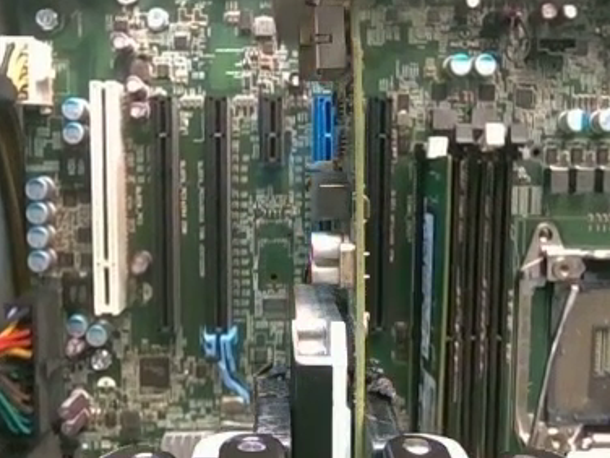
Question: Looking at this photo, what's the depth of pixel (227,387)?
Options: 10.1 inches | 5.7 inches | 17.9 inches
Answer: 10.1 inches

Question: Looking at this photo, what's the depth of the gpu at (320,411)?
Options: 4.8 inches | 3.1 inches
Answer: 4.8 inches

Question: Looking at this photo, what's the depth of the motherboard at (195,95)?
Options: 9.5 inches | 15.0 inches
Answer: 9.5 inches

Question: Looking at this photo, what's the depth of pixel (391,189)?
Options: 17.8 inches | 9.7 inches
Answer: 9.7 inches

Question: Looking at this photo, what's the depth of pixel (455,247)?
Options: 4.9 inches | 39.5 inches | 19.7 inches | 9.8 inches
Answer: 9.8 inches

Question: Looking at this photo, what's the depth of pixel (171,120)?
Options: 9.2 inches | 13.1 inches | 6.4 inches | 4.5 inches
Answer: 9.2 inches

